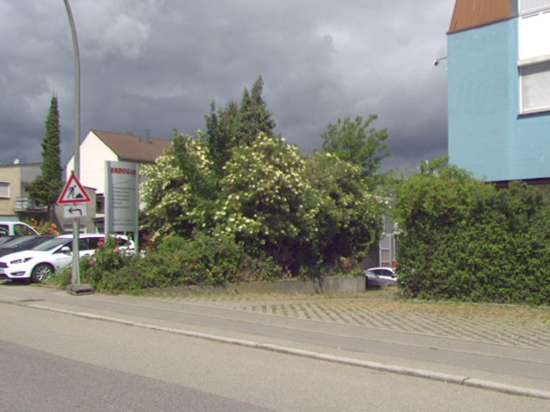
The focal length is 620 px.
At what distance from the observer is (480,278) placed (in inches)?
609

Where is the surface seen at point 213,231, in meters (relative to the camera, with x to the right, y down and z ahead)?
(-1.89, 0.78, 19.45)

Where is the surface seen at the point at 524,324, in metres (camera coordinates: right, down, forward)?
(4.10, 1.91, 9.91)

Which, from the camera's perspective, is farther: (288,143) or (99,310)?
(288,143)

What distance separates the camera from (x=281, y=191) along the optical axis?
1905cm

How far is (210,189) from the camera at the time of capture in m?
19.6

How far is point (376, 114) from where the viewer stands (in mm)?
55322

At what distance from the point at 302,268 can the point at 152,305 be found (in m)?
7.93

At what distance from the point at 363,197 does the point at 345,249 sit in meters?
1.98

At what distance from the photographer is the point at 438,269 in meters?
16.1

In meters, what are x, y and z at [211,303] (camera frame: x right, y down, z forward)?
(-1.32, 2.02, 13.14)

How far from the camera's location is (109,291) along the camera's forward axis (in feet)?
49.7

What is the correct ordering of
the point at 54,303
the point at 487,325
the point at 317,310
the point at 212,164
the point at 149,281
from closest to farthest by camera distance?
the point at 487,325, the point at 317,310, the point at 54,303, the point at 149,281, the point at 212,164

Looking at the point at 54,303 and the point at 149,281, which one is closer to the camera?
the point at 54,303

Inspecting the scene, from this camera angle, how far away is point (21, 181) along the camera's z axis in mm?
51951

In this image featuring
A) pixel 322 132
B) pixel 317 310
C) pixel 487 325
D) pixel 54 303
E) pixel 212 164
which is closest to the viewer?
pixel 487 325

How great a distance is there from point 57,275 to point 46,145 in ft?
114

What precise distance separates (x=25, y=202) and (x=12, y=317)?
42084 millimetres

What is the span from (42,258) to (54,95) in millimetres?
32956

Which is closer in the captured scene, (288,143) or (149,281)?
(149,281)

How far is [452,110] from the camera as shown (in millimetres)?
19652

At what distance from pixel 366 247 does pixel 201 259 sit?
24.8 feet

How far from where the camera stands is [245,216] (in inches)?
750
